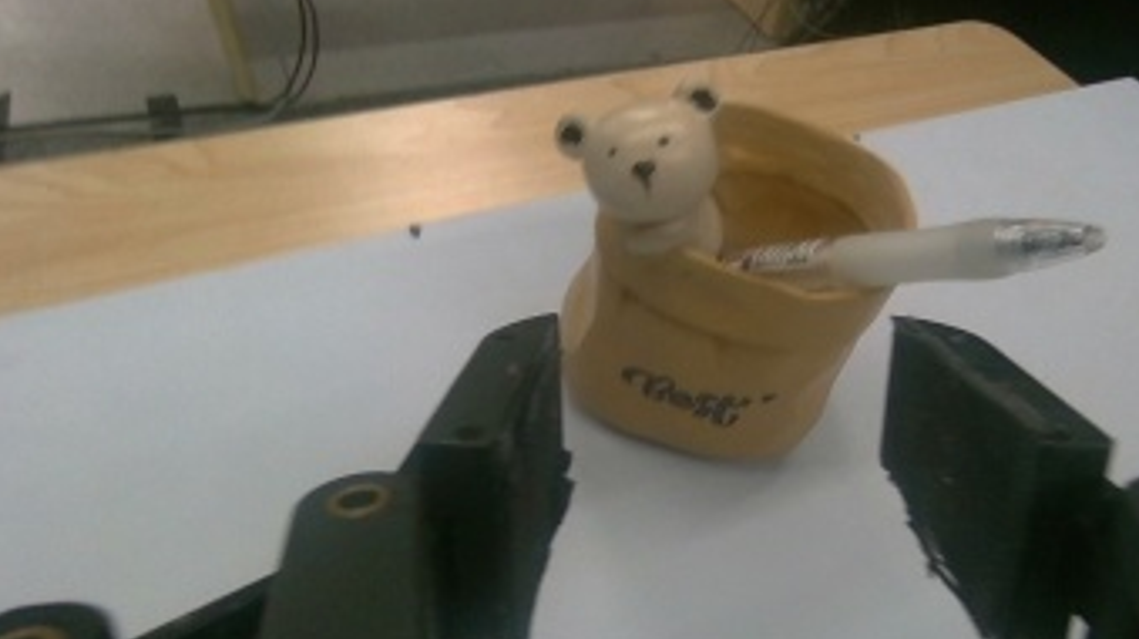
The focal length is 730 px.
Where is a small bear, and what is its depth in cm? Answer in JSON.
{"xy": [650, 153], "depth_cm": 14.6}
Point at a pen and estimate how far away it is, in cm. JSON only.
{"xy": [996, 247], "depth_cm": 13.4}
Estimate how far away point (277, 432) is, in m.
0.209
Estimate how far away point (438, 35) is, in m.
1.379
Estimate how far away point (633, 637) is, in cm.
18.8
